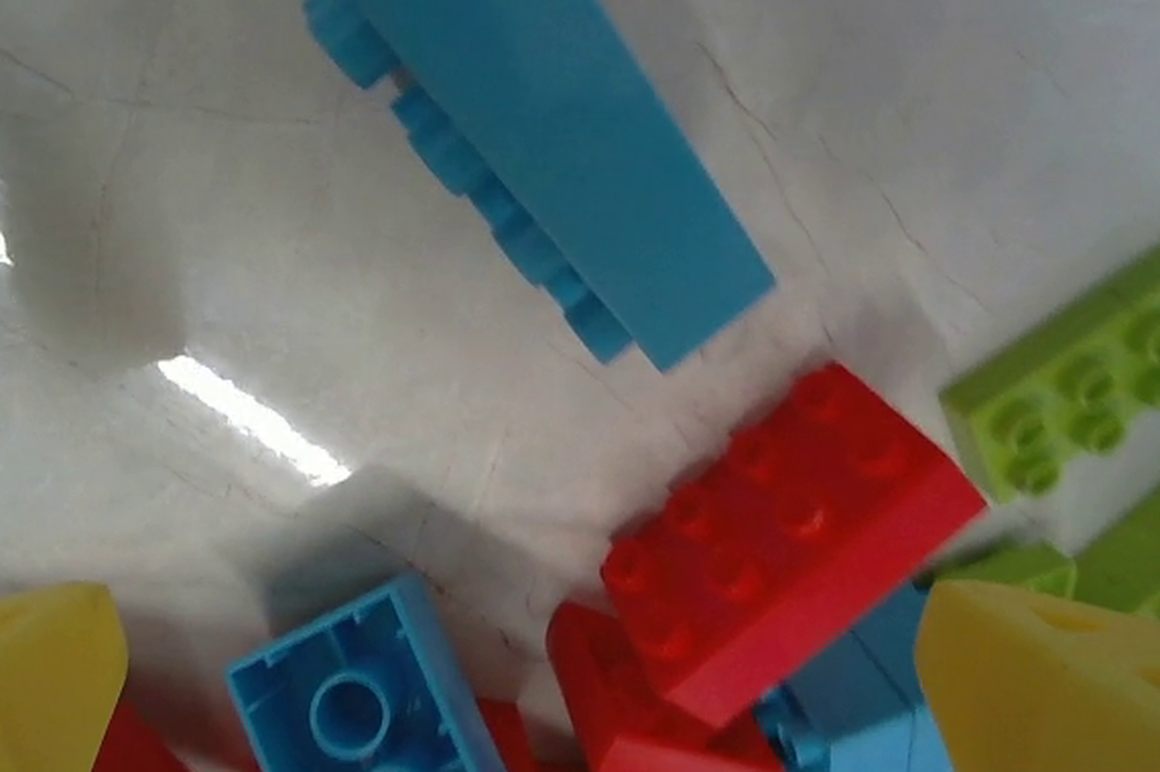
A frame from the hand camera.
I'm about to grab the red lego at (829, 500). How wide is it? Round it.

about 4 centimeters

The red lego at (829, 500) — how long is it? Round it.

about 6 centimeters

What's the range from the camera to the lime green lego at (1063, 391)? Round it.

about 16 centimeters

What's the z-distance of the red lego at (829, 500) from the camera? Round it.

about 14 centimeters

